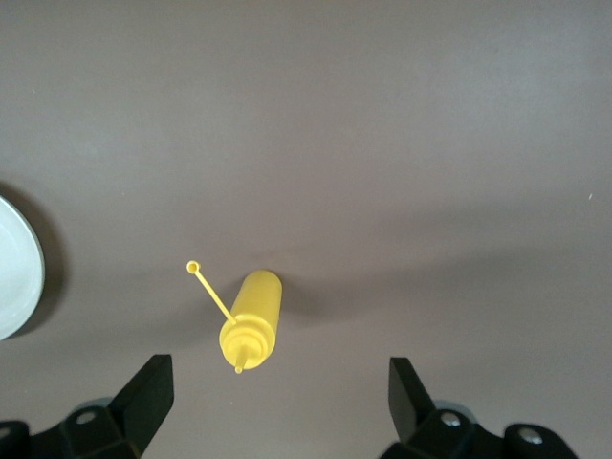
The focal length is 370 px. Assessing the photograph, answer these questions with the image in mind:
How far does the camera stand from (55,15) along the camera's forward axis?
0.390 meters

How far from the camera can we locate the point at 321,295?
450 millimetres

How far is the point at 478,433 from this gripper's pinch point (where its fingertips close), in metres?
0.084

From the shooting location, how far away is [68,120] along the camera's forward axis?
1.341 ft

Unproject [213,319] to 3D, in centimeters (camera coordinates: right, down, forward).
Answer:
(-11.6, 10.9, 45.4)

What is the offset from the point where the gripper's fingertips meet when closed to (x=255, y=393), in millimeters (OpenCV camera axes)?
(-57, 149, 309)

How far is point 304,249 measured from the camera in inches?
17.32

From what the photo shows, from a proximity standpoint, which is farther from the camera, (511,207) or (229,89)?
(511,207)

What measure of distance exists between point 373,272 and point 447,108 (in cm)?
20.6

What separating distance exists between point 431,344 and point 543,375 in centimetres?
15.9

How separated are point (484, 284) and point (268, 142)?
1.027 feet

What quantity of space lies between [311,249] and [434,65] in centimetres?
24.9

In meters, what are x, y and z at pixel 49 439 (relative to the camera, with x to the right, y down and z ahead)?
(-0.073, 0.059, 0.103)

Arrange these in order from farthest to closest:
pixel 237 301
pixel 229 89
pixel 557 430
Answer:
pixel 557 430, pixel 229 89, pixel 237 301

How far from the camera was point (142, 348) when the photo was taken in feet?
1.502

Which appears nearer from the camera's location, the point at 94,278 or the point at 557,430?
the point at 94,278

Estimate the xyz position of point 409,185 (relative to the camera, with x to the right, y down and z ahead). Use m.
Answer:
(0.118, -0.054, 0.430)

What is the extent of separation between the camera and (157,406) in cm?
13.5

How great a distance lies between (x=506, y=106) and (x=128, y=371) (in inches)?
21.89

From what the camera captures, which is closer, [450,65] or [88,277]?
[450,65]

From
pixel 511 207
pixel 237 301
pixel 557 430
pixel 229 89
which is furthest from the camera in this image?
pixel 557 430

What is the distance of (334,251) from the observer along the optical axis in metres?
0.441

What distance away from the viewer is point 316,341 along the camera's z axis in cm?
46.1

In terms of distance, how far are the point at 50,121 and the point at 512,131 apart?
1.718 ft

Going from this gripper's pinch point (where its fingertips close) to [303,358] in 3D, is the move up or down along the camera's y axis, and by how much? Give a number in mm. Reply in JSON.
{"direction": "down", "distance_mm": 100}

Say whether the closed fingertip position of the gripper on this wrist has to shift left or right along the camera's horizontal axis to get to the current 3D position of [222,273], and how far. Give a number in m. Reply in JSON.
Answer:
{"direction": "left", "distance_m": 0.092}

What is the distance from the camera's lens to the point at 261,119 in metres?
0.415
